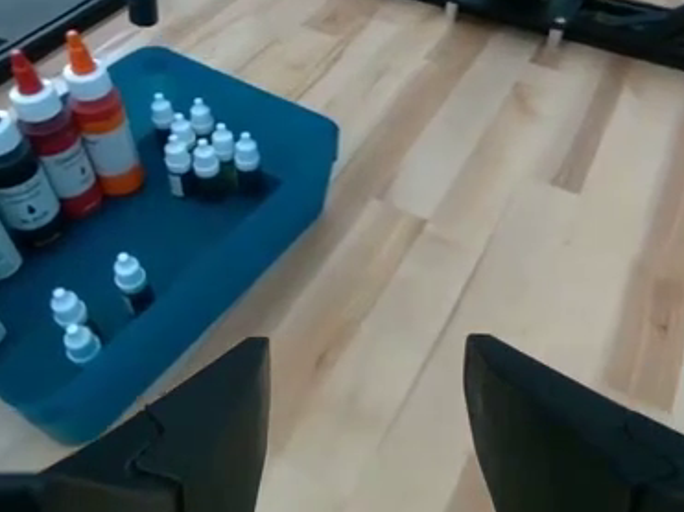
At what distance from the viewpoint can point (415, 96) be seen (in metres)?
0.535

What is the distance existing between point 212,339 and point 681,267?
31.7cm

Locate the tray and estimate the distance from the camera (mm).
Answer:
[259, 218], 351 mm

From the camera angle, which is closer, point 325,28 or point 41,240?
point 41,240

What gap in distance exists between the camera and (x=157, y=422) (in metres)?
0.071

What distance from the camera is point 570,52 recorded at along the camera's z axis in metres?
0.590

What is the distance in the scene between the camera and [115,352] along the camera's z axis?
0.289 metres

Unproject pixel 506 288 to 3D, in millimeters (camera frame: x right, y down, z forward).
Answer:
(107, 21, 397)

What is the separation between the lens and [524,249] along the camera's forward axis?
1.377ft

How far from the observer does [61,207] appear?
0.408 metres

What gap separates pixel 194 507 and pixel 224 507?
1.3 centimetres

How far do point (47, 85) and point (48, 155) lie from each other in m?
0.044

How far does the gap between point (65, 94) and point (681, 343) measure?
43.5 cm

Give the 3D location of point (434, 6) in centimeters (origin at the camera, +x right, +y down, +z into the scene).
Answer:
(9.8, -26.7, 64.2)

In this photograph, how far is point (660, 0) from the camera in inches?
25.81

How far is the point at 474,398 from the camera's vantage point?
99mm

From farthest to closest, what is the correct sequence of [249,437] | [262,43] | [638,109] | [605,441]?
[262,43] > [638,109] > [249,437] > [605,441]

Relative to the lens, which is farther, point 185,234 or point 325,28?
point 325,28
